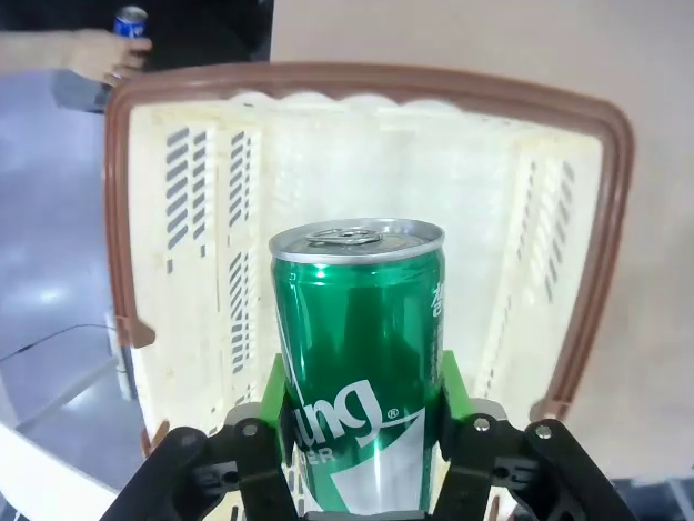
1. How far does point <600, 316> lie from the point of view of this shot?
15.0 cm
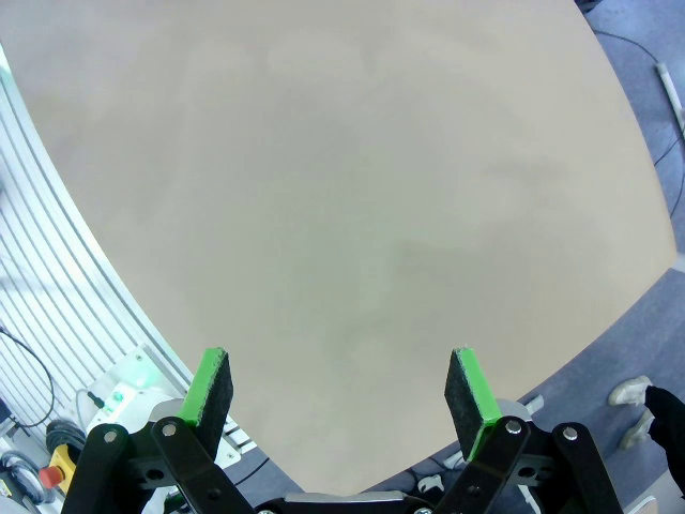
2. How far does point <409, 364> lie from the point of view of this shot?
41.4 cm
